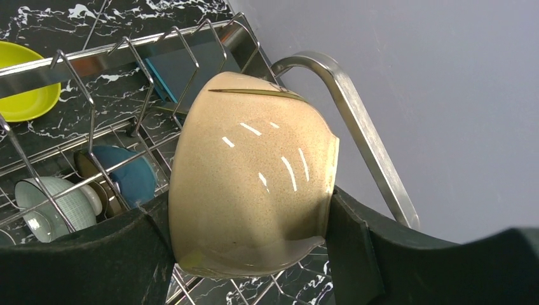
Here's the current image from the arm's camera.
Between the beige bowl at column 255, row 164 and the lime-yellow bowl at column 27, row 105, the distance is 468 millimeters.
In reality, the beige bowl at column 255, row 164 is 65 millimeters wide.
